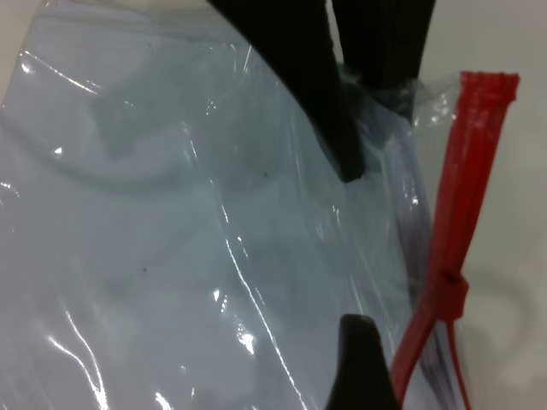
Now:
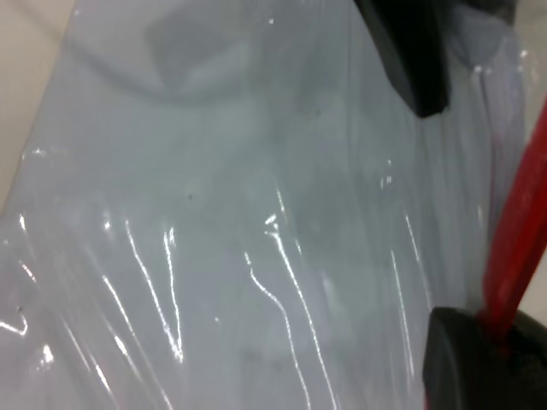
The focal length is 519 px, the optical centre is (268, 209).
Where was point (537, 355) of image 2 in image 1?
on the gripper
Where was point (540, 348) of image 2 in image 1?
on the gripper
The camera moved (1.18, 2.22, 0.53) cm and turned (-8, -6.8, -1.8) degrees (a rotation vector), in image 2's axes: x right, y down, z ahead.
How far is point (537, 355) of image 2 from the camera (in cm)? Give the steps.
Same point in image 1: it moves with the camera, so can't triangulate
Estimated depth: about 10.3 cm
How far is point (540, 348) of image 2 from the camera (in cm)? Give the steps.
Same point in image 1: it moves with the camera, so can't triangulate
Estimated depth: about 10.5 cm
